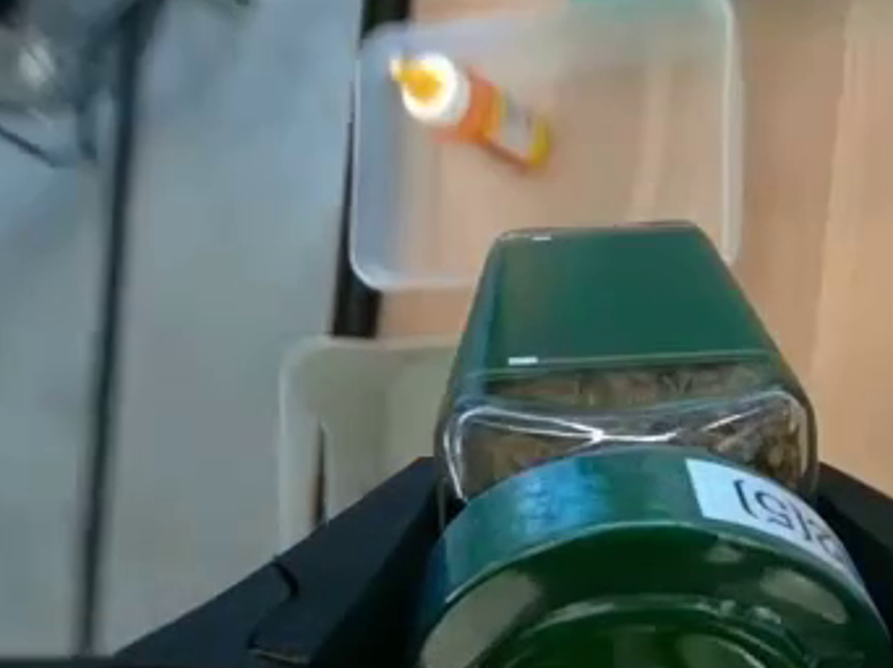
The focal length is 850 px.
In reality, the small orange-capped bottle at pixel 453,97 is 3.0 cm wide.
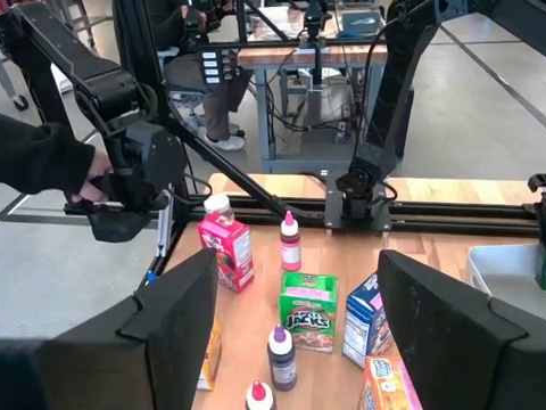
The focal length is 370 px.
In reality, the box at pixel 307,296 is 7.2 cm wide.
